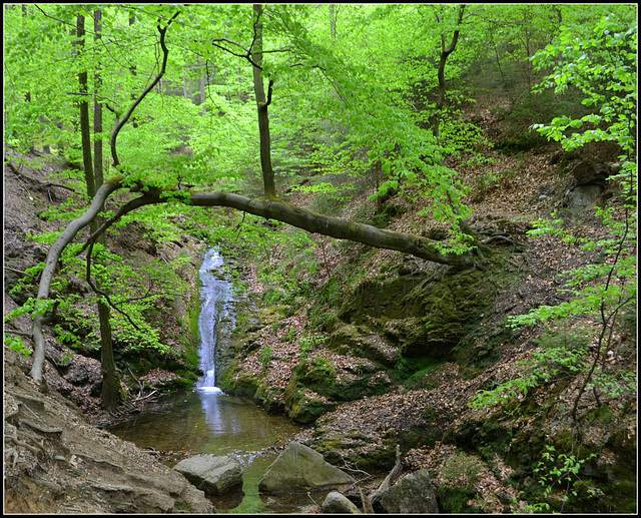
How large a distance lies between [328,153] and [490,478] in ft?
36.2

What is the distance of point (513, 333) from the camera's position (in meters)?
7.22

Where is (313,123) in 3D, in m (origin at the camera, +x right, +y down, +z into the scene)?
(-0.25, -5.19, 15.14)

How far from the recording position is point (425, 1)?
29.7 feet

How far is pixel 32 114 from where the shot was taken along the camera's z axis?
23.1 ft

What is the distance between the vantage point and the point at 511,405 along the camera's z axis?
19.8 feet

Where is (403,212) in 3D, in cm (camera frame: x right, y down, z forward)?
(266, -148, 1269)

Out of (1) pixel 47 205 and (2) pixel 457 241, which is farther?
(1) pixel 47 205

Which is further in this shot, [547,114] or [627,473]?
[547,114]

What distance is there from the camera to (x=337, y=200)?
15.1m

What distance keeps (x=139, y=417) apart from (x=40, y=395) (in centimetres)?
479

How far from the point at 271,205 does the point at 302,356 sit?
5342 millimetres

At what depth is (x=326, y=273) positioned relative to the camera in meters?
14.5

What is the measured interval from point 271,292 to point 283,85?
10.1m

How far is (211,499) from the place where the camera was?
648 cm

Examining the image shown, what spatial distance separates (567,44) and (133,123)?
10.4 metres

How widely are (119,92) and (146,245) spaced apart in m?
7.58

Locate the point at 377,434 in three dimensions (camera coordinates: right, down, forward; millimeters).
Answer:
(1098, 3400, 7645)

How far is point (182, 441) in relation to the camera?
28.7ft

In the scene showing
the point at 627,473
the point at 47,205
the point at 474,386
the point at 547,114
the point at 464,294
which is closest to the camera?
the point at 627,473

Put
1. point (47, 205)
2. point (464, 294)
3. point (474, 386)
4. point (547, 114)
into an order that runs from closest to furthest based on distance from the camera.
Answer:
point (474, 386)
point (464, 294)
point (547, 114)
point (47, 205)

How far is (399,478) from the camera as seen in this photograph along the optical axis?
6.51 meters
